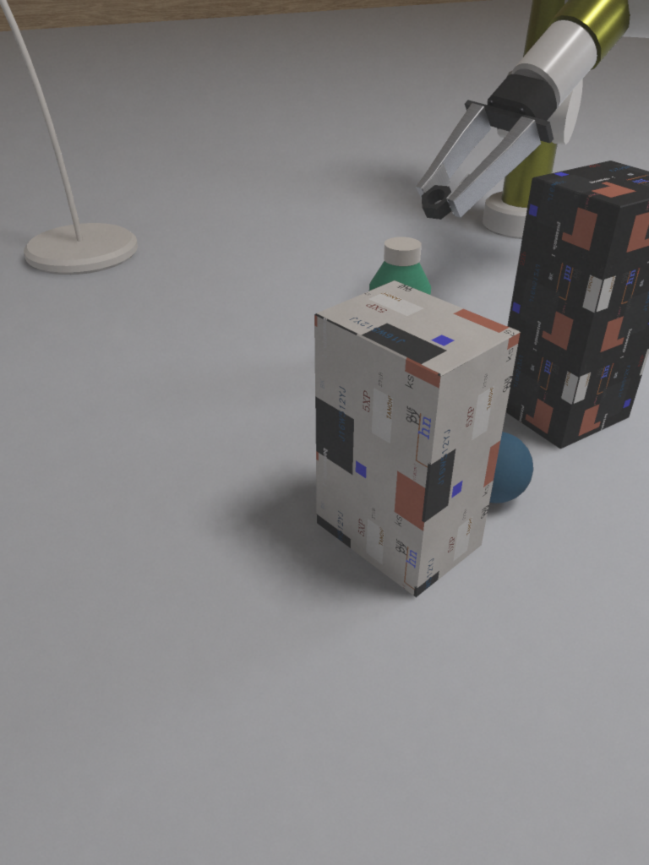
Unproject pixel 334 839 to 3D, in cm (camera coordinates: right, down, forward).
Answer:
(0.4, 18.2, 31.4)

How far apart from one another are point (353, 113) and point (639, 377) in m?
1.166

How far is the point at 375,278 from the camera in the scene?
58.3 cm

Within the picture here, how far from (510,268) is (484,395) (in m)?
0.511

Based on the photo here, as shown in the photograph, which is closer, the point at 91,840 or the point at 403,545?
the point at 91,840

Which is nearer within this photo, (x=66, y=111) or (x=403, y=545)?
(x=403, y=545)

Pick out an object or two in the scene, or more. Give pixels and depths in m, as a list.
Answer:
- nut [433,197]: 0.627 m

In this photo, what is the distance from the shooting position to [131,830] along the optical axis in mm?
317

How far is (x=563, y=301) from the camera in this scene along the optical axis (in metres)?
0.496

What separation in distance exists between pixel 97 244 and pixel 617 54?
2.015 meters

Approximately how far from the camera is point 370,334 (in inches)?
14.37

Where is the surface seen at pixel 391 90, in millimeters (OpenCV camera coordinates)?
(164, -835, 1713)

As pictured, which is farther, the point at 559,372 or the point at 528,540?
the point at 559,372

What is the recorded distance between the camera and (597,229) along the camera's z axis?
0.453 m

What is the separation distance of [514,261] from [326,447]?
0.523 m

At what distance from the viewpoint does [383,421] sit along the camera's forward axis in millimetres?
379

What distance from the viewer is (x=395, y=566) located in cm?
42.7

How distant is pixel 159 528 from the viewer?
1.560 ft
